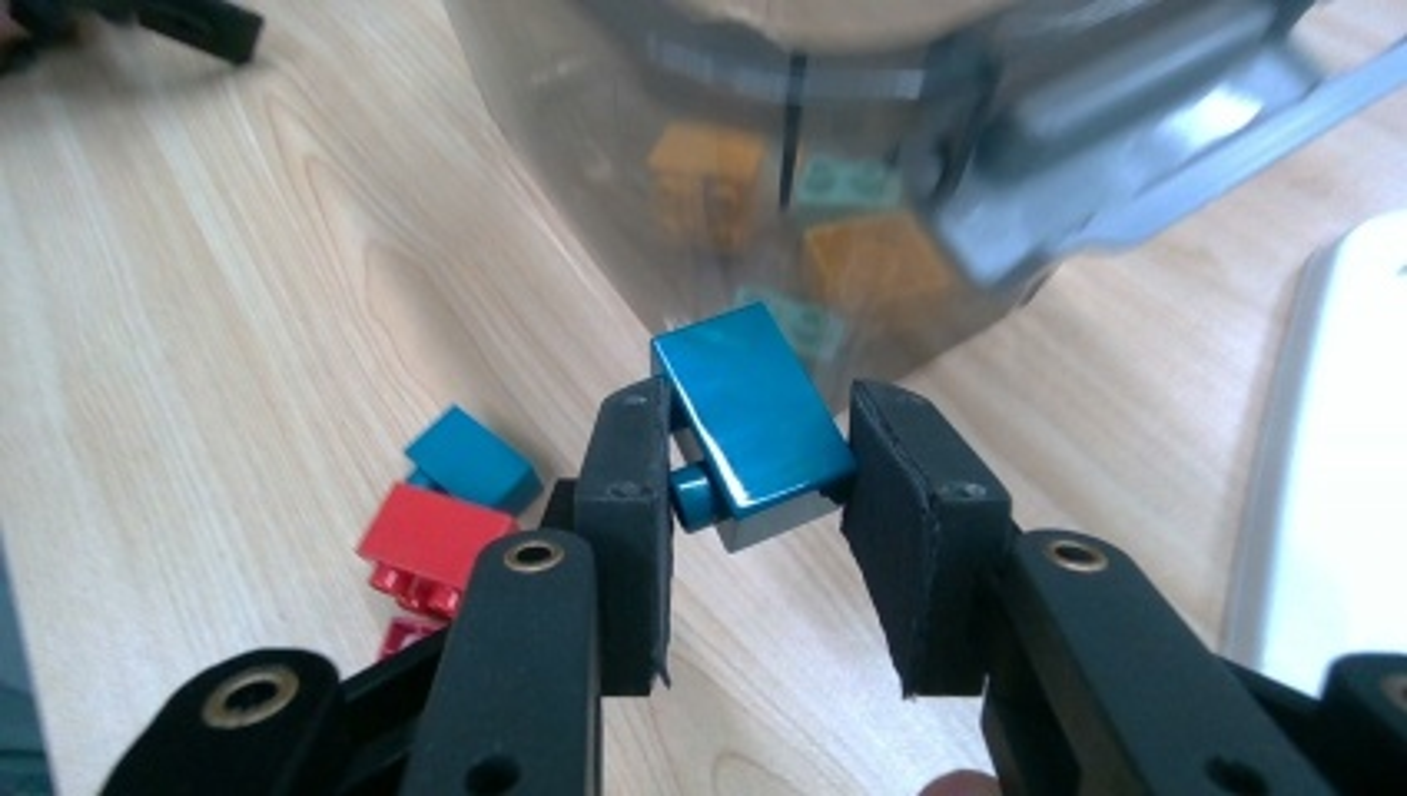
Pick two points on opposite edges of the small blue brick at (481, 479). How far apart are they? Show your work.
Real span ≈ 3.4 cm
Edges: (421, 434), (522, 510)
Span in the image = sqrt((522 - 421)^2 + (510 - 434)^2) = 126 px
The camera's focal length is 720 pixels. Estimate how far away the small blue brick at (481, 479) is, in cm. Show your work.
Distance = focal length * real span / span in the image = 720 * 3.4 / 126 = 19.4 cm
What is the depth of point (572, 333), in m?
0.230
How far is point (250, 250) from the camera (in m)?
0.255
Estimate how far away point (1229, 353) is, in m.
0.220
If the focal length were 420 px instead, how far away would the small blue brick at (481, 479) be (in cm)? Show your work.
Distance = focal length * real span / span in the image = 420 * 3.4 / 126 = 11.3 cm
